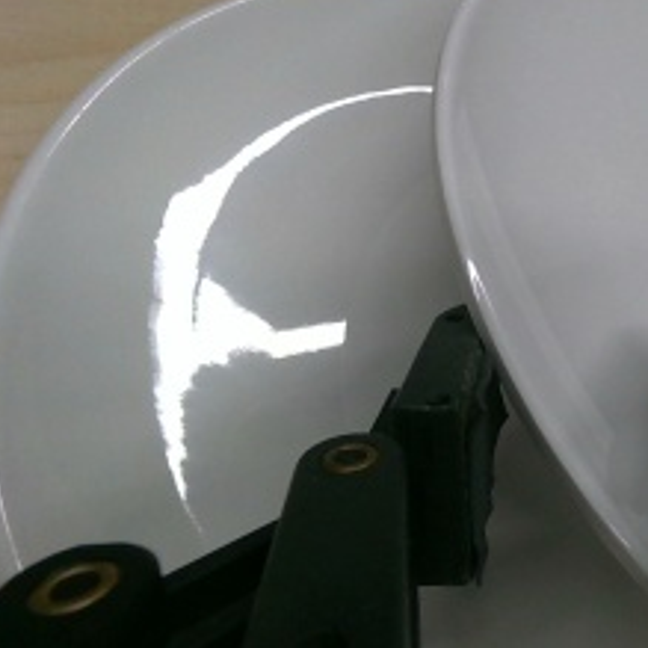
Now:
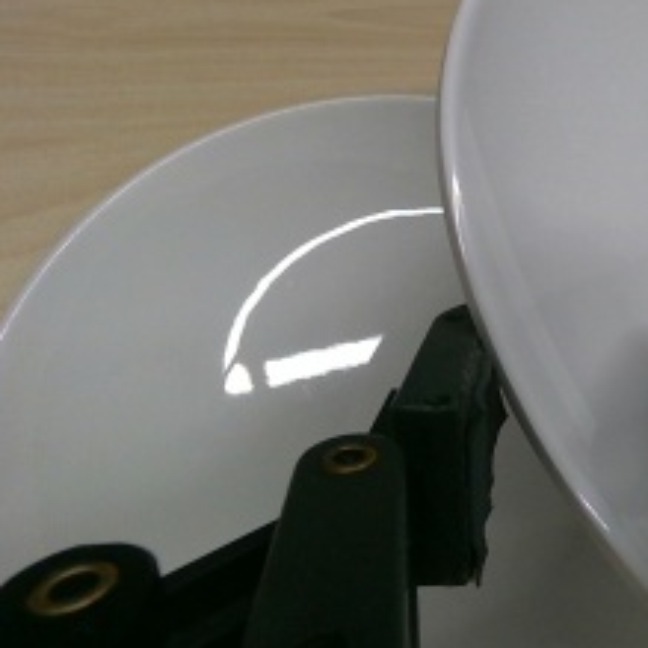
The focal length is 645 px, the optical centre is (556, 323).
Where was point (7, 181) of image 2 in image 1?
[20, 26]
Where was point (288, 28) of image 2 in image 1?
out of view
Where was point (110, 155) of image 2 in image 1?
[140, 16]
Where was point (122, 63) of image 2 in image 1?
out of view
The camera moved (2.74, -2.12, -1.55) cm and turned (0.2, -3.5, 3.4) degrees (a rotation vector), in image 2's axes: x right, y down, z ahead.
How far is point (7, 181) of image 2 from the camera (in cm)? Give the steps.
In image 1: (20, 26)
Lens distortion: too large to triangulate
Depth ≈ 15.9 cm
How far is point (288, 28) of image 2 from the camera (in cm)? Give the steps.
In image 1: out of view, so can't triangulate
Depth ≈ 22.1 cm
